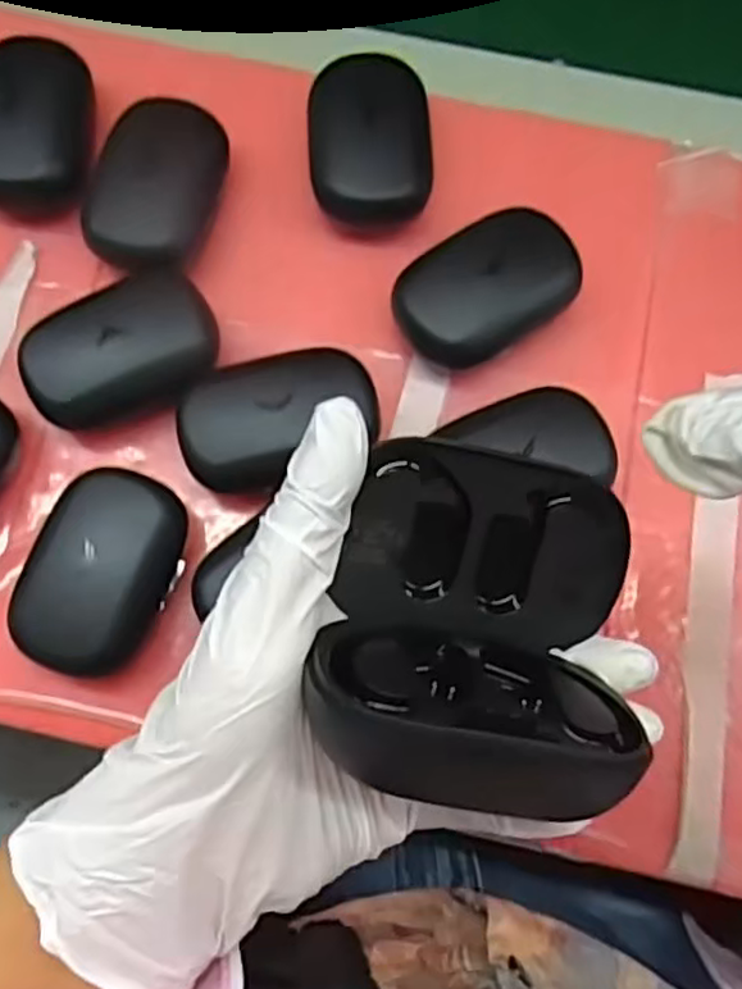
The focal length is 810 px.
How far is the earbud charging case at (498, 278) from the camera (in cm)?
37.2
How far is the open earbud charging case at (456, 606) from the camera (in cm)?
21.5
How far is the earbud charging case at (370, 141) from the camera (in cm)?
38.7
